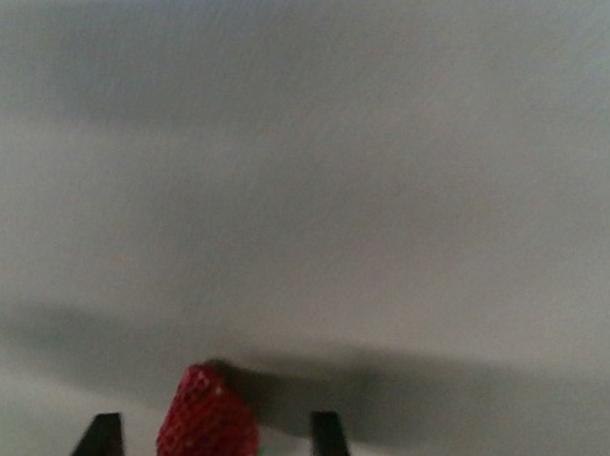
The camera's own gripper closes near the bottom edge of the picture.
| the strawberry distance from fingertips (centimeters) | 0.5 |
